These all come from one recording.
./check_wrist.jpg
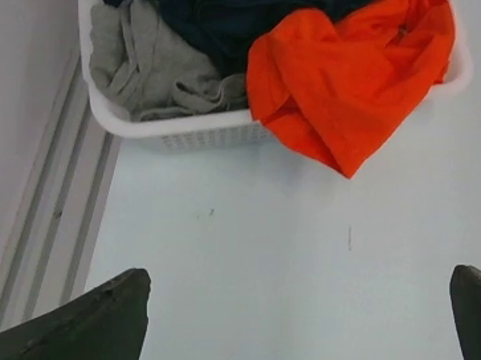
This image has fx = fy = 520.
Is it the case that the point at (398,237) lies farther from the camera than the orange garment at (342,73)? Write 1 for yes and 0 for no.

1

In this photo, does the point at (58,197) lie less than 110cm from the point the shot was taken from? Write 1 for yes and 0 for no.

1

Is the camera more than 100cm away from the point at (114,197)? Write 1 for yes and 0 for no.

0

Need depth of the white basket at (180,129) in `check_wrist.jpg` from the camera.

44.3cm

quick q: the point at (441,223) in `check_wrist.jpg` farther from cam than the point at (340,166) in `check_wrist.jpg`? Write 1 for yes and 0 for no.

1

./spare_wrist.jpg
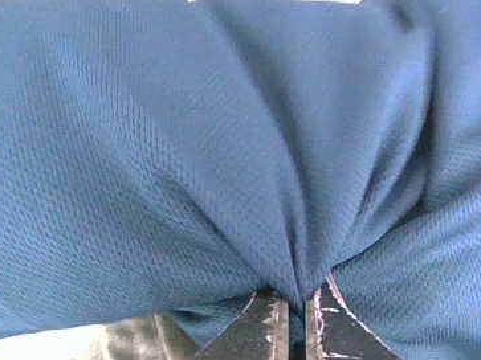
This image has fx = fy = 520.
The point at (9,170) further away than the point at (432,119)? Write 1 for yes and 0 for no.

0

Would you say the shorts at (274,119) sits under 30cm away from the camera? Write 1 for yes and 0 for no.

1

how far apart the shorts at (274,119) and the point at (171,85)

2.5cm

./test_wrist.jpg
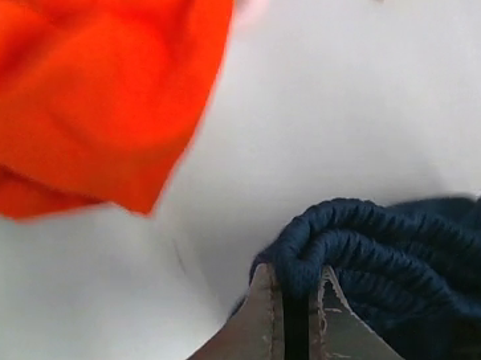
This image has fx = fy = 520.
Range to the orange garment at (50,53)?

22.6cm

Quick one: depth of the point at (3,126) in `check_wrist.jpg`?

50.7cm

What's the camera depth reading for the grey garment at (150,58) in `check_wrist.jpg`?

45.4cm

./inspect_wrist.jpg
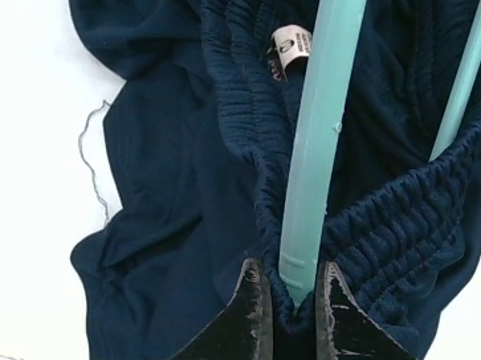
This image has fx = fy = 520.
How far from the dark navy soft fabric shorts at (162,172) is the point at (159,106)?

4.1cm

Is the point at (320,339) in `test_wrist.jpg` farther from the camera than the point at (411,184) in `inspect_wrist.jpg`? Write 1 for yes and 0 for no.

0

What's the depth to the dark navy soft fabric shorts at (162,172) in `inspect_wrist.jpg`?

31.4cm

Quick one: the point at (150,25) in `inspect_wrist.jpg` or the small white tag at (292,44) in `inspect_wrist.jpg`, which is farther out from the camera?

the point at (150,25) in `inspect_wrist.jpg`

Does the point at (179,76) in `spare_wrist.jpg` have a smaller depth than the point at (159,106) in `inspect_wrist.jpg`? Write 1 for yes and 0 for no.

1

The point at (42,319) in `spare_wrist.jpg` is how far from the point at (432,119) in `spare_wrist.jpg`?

11.0cm

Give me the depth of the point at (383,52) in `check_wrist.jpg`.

42.0cm

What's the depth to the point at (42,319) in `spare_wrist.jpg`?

12.3cm

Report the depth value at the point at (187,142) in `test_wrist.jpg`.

26.8cm

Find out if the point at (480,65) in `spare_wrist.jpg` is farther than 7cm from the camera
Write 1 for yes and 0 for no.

1

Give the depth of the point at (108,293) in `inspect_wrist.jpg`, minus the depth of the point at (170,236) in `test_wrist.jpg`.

-6.8cm

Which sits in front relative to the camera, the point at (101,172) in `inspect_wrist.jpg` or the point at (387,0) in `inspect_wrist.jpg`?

the point at (387,0) in `inspect_wrist.jpg`

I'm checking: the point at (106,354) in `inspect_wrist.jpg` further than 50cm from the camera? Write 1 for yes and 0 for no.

0

